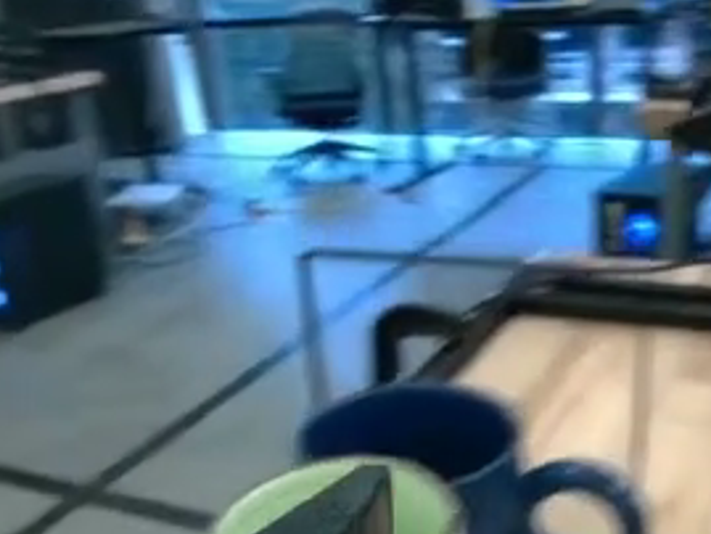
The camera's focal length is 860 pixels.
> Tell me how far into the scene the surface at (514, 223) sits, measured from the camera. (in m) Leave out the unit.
4.36
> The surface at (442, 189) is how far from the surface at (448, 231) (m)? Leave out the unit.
0.84
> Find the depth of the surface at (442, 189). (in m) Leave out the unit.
5.10
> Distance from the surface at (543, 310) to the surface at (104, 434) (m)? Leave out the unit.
2.08
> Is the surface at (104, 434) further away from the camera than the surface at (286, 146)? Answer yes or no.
No.
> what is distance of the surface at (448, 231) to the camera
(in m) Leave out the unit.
4.31
